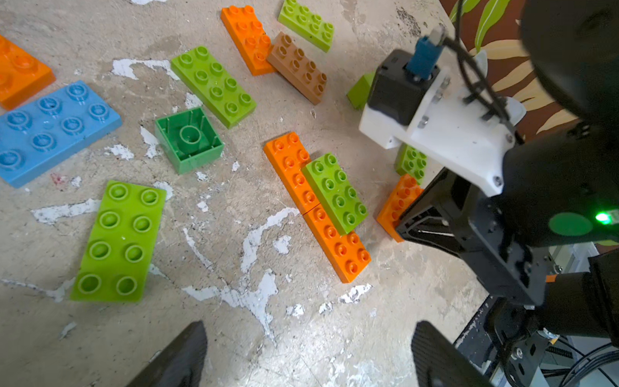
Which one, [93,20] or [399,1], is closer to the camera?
[93,20]

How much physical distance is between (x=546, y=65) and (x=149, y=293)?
0.681 ft

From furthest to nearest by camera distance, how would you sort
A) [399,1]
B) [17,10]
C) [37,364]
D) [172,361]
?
[399,1] → [17,10] → [37,364] → [172,361]

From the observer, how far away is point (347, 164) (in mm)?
263

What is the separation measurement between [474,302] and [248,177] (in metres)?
0.278

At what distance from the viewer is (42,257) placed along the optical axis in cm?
13.9

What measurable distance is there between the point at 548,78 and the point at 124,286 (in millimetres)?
204

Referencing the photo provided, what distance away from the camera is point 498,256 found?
5.32 inches

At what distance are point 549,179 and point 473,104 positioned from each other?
2.00 inches

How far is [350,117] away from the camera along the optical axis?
28.5 centimetres

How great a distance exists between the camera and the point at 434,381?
8.2 cm

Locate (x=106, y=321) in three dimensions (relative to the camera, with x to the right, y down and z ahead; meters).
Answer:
(-0.111, 0.066, 0.144)

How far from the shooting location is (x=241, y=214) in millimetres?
196

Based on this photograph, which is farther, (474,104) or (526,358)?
(526,358)

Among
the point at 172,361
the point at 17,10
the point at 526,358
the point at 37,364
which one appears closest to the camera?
the point at 172,361

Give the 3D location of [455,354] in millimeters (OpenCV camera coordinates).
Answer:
(43, 44, 76)

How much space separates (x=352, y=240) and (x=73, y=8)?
0.863 ft

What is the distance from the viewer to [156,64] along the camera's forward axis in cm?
20.1

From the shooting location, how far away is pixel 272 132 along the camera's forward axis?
0.761 feet

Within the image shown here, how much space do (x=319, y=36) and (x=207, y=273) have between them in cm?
25.6

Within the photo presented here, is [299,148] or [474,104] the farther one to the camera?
[299,148]

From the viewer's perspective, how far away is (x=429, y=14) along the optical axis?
0.472m

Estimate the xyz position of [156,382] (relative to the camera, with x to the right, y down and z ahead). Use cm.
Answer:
(-3.9, 4.6, 6.7)
